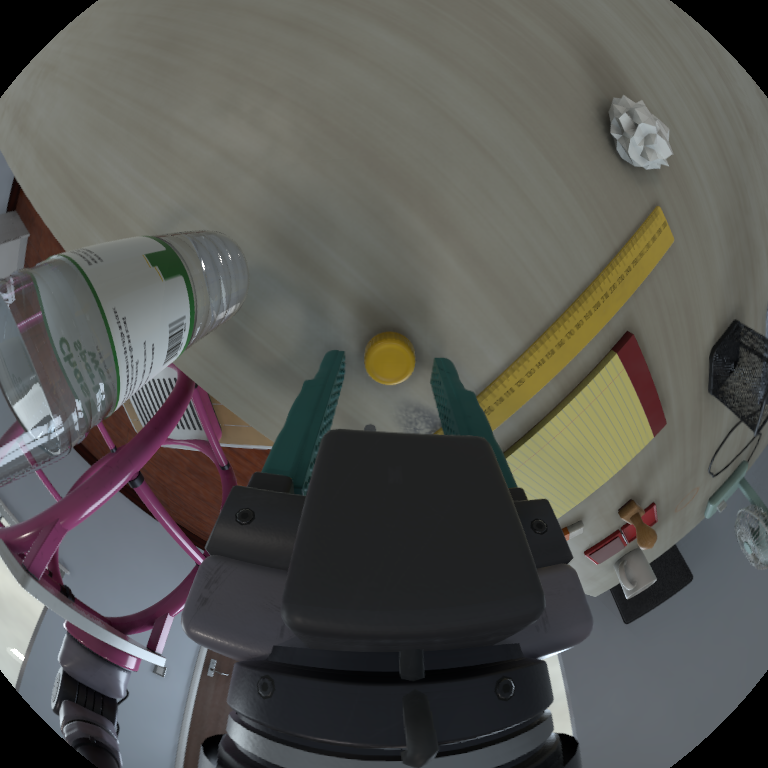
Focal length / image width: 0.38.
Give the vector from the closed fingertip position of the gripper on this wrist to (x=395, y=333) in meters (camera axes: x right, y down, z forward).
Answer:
(0.004, -0.020, 0.005)

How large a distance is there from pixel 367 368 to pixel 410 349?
2.8cm

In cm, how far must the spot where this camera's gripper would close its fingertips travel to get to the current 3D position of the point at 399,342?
1.6

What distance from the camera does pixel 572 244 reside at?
14.1cm

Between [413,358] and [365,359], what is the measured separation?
2.8 cm

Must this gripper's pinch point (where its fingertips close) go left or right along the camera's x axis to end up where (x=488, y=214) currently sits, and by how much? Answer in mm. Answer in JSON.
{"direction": "right", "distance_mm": 57}

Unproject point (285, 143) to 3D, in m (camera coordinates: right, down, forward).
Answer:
(-0.056, -0.136, 0.117)

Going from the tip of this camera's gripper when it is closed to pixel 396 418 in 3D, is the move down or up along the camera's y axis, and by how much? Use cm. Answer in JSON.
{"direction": "down", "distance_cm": 3.5}

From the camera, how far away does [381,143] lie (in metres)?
0.119

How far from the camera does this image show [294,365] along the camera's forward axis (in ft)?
0.611

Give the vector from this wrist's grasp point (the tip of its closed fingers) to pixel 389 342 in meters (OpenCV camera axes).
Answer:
(0.000, -0.014, -0.004)

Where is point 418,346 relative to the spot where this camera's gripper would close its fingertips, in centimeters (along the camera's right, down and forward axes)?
(1.9, -1.3, 1.0)

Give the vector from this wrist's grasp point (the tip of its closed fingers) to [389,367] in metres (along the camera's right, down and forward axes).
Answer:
(0.001, 0.000, 0.004)

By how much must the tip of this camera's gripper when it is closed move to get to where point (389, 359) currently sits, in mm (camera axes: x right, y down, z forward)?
(0, -4, 1)

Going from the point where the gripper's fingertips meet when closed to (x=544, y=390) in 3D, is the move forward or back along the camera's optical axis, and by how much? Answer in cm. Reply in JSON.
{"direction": "forward", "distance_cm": 2.5}

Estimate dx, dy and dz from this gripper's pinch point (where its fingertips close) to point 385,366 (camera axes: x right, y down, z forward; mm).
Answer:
(-2, 0, 3)

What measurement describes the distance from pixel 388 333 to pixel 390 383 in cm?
3.1

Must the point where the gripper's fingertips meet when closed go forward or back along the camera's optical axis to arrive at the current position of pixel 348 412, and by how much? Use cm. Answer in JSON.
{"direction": "forward", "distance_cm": 3.6}

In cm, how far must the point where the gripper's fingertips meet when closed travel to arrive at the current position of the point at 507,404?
9.4

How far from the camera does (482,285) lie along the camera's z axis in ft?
0.520
